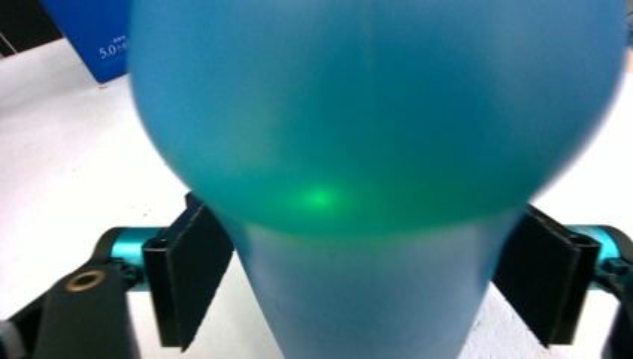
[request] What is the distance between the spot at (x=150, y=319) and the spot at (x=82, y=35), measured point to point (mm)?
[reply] Estimated: 331 millimeters.
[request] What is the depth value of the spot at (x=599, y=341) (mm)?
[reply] Maybe 148 millimeters.
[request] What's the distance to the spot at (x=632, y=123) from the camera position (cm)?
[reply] The depth is 24.1 centimeters.
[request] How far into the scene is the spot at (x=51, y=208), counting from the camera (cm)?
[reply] 24.7 centimeters, roughly.
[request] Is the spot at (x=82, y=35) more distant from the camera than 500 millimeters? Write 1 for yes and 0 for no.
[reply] 0
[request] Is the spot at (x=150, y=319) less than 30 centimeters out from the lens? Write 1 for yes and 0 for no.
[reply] 1
